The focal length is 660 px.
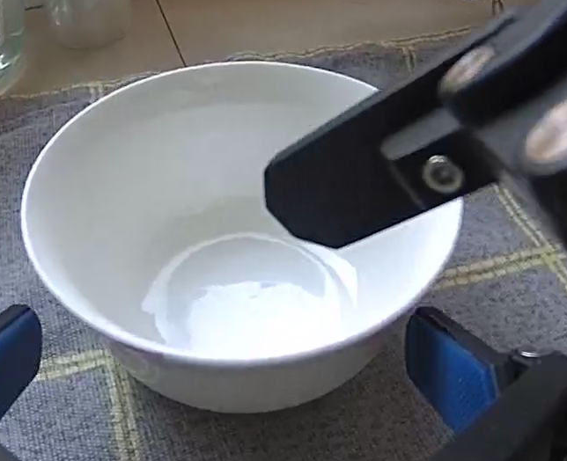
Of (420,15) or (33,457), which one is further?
(420,15)

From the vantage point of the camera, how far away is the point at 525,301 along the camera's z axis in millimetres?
204

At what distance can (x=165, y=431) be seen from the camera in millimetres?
168

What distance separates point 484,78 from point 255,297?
143 millimetres

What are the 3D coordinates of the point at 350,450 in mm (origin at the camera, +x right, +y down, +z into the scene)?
(18, 58, 166)

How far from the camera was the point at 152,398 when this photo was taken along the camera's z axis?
175mm

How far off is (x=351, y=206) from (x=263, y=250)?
114 mm

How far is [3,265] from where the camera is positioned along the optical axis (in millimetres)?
210

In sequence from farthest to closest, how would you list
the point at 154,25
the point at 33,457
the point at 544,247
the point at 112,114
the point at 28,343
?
1. the point at 154,25
2. the point at 544,247
3. the point at 112,114
4. the point at 33,457
5. the point at 28,343

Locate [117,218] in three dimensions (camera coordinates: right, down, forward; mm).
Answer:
(-48, -3, 188)

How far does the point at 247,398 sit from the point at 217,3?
28.1 cm

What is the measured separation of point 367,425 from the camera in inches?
6.72

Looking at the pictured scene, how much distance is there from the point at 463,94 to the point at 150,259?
146 millimetres

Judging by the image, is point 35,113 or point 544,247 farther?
point 35,113

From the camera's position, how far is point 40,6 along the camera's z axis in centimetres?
31.7

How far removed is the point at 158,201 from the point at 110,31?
6.61 inches

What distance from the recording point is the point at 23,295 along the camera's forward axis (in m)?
0.200

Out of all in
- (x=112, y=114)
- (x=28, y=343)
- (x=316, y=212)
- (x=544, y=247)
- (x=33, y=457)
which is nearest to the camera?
(x=316, y=212)

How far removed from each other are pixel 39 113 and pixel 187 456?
0.170 meters

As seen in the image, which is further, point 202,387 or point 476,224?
point 476,224

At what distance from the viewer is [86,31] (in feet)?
1.050

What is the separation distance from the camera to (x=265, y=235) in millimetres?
213

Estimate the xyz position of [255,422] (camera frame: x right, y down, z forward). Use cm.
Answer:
(-0.7, 5.2, 17.1)
